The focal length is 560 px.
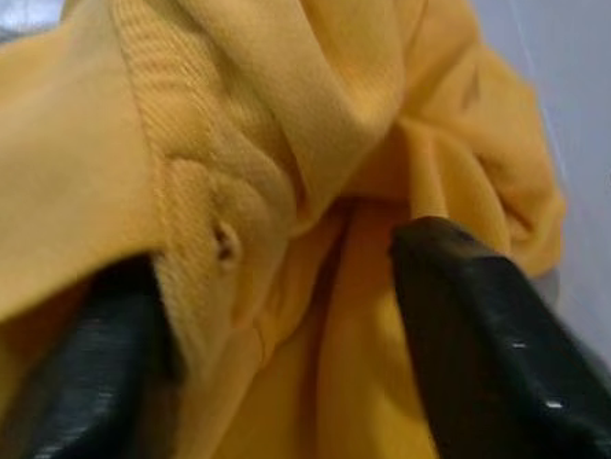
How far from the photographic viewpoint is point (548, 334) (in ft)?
0.222

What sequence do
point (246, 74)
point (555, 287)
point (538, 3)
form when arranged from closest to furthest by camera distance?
point (246, 74)
point (555, 287)
point (538, 3)

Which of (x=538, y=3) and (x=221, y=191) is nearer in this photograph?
(x=221, y=191)

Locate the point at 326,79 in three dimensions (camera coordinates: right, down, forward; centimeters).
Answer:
(0.3, -2.5, 9.3)

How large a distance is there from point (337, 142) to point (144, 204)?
0.132 ft

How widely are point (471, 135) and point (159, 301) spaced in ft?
0.369

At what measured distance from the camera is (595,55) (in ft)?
1.152

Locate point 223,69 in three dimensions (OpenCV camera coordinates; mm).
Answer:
(-13, -25, 85)

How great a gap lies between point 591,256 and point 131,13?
0.747 ft

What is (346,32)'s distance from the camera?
109 millimetres

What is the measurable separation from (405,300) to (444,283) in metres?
0.013

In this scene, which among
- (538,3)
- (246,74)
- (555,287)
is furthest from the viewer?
(538,3)

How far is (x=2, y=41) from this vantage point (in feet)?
0.611

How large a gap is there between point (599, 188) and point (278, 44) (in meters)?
0.243

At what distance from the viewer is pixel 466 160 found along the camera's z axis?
0.144 m

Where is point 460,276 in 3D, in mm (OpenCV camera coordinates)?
(20, 6, 75)

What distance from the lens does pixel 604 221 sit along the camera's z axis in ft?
0.887

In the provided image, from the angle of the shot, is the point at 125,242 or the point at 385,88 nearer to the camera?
the point at 125,242

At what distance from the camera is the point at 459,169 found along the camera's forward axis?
0.467ft

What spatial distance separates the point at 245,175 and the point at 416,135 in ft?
0.233

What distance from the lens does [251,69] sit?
0.085 meters

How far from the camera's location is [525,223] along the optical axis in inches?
7.36

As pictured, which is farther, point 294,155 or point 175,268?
point 294,155
